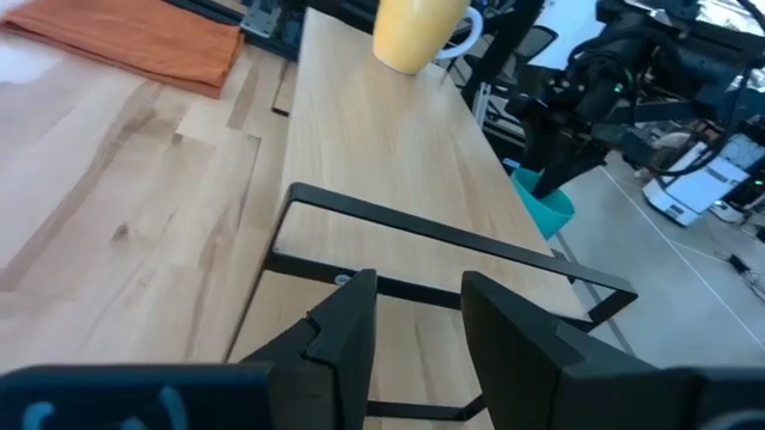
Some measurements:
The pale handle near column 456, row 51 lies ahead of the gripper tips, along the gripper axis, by 38.4 cm.
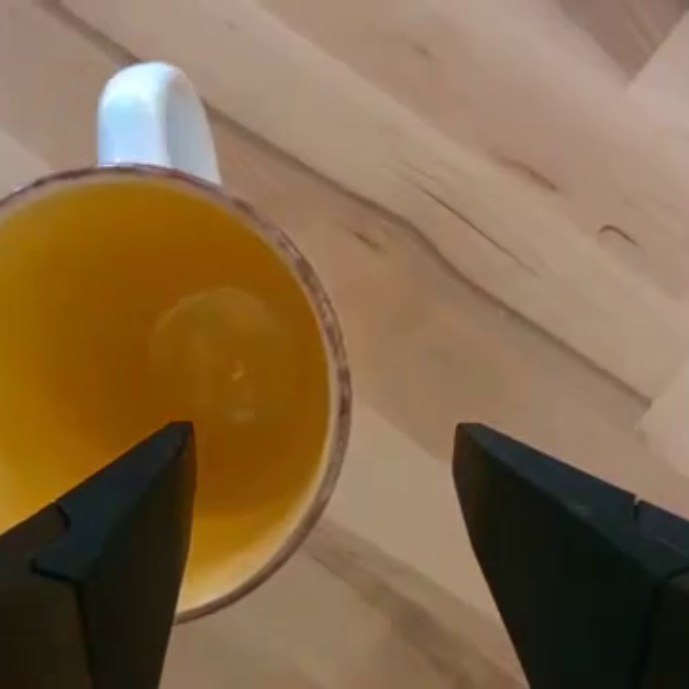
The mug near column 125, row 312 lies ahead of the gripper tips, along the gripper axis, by 5.4 cm.
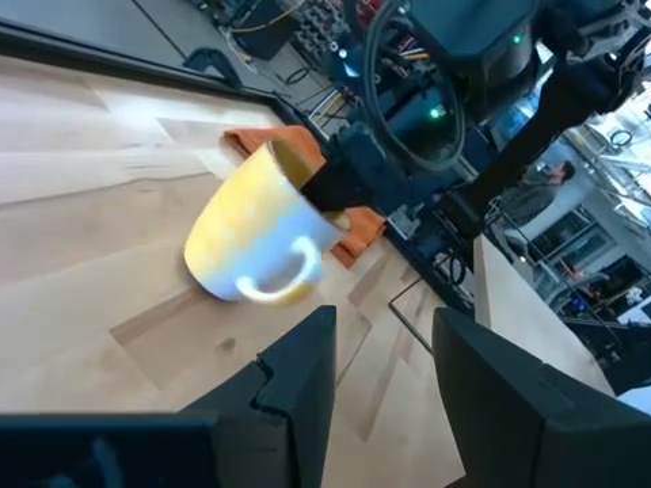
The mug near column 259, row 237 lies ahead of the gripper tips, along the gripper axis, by 17.7 cm.
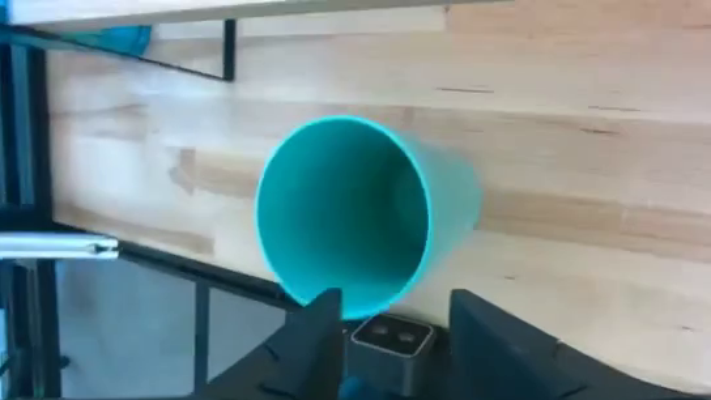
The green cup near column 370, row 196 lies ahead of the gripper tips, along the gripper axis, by 14.4 cm.
